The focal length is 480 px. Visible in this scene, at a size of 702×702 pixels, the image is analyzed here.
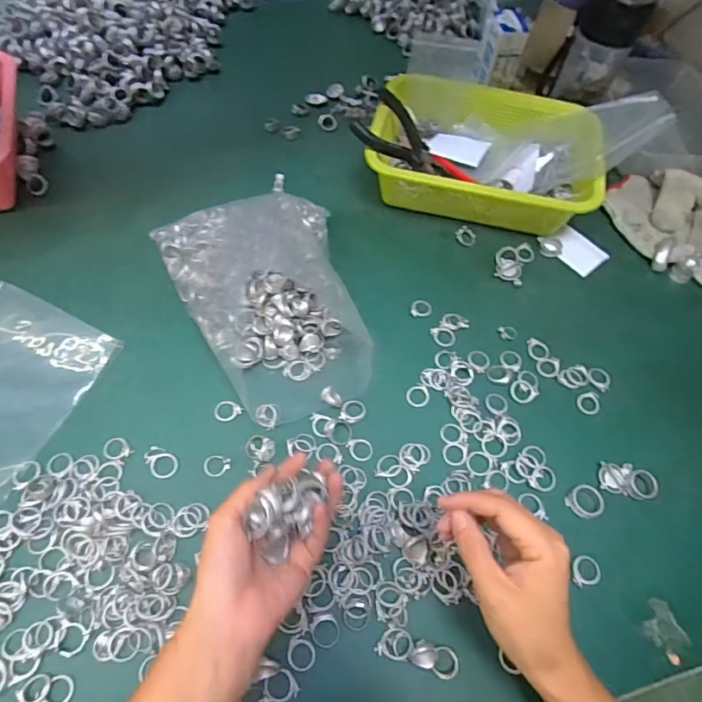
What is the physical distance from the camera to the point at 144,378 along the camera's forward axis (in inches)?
18.89

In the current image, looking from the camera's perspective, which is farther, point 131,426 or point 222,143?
point 222,143

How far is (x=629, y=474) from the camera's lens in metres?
0.441

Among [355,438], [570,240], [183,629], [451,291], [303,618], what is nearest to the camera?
[183,629]

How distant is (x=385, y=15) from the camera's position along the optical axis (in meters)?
0.835

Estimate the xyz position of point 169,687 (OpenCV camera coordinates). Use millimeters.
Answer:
(-104, 193, 260)

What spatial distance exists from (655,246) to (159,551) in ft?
2.095

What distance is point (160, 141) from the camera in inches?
25.70

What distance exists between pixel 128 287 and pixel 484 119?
50.5 cm

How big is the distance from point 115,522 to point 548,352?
0.448m

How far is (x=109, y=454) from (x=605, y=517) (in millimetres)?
447

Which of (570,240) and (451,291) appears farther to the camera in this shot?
(570,240)

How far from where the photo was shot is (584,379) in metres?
0.500

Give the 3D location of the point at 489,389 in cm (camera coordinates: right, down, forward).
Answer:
(13.9, 4.0, 48.7)

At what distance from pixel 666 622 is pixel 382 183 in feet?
1.695

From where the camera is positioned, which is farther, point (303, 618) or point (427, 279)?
point (427, 279)

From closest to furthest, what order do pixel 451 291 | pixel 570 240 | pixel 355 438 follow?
pixel 355 438
pixel 451 291
pixel 570 240

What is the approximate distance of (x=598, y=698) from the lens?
27.6cm

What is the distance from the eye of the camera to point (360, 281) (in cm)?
55.5

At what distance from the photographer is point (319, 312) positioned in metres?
0.498

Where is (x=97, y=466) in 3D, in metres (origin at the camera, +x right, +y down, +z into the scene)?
(-0.228, 0.104, 0.418)

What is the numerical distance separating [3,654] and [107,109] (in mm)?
645

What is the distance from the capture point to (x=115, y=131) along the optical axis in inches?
25.92
